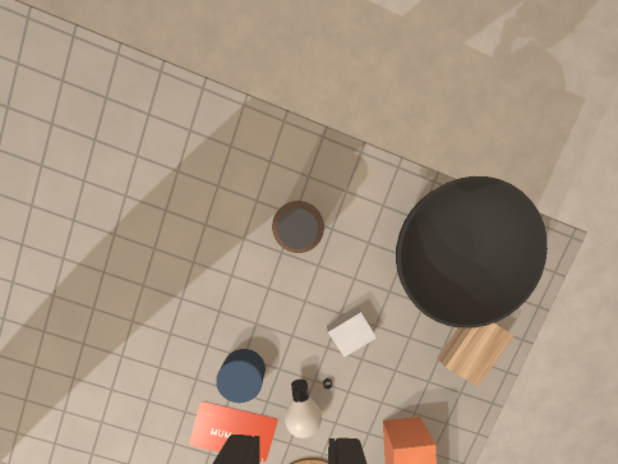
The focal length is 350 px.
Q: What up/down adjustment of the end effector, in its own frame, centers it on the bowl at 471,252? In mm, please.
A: up: 60
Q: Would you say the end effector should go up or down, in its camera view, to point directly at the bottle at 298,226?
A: up
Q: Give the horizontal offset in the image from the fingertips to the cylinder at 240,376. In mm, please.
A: left: 71
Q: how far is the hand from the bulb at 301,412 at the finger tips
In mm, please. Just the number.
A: 229
